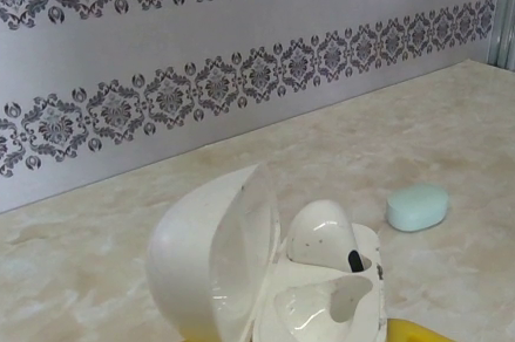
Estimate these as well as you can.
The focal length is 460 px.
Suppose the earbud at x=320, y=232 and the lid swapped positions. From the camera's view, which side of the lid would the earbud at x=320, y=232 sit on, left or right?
Left
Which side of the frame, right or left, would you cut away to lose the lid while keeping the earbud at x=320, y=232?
Left
